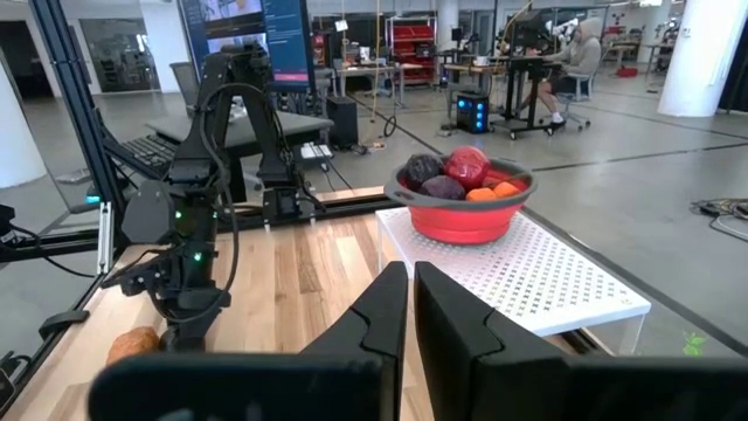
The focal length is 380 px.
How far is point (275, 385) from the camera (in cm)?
3.5
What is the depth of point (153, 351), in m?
0.490
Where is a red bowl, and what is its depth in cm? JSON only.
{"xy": [452, 221], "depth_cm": 47.9}
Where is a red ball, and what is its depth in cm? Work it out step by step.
Pixel: (469, 164)
Edges: (451, 153), (482, 178)
Size in the image = √((482 − 451)² + (178 − 153)²) = 40 px
Real size ≈ 5.5 cm
Depth = focal length × real size ÷ size in the image = 380 × 5.5 ÷ 40 = 52.2 cm
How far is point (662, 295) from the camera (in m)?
1.905
